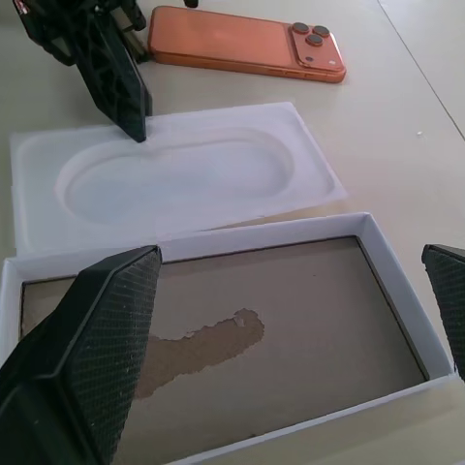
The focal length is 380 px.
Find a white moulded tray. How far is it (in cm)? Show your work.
Position in the image: (211, 169)
Endpoints: (12, 197), (323, 156)
Size in pixels = √((323 - 12)² + (197 - 156)²) = 314 px
True size ≈ 19.1 cm
Depth = focal length × true size / size in pixels = 380 × 19.1 / 314 = 23.1 cm
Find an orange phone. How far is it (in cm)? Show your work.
Position in the image: (185, 38)
Endpoints: (149, 32), (340, 56)
Size in pixels = √((340 - 149)² + (56 - 32)²) = 193 px
True size ≈ 16.3 cm
Depth = focal length × true size / size in pixels = 380 × 16.3 / 193 = 32.1 cm
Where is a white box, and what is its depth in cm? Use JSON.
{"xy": [19, 270], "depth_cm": 17.7}
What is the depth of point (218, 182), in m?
0.236
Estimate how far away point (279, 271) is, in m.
0.204
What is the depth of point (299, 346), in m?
0.181
